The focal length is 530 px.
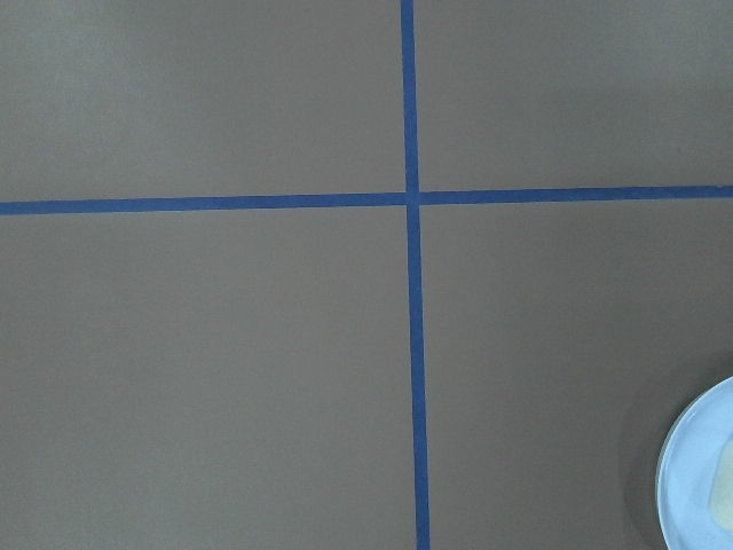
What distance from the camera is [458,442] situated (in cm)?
35.3

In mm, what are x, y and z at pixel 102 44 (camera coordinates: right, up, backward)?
(-182, 161, -365)

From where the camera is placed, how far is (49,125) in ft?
1.181

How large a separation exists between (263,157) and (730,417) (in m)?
0.357

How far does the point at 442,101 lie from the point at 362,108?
56 millimetres

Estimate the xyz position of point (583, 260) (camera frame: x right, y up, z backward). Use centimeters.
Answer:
(14.9, 1.1, -36.4)

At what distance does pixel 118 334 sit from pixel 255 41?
21.9 centimetres

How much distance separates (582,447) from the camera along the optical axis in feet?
1.164

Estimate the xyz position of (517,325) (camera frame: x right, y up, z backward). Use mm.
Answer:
(102, -33, -360)

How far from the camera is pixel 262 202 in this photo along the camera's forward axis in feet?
1.182

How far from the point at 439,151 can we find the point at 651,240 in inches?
6.24

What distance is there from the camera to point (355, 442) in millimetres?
351

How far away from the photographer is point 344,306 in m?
0.357

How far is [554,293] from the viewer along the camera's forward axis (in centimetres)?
36.2

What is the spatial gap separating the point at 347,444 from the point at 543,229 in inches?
7.72

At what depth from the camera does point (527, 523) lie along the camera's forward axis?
35.0 centimetres

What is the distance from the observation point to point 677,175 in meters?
0.370

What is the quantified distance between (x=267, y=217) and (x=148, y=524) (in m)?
0.215
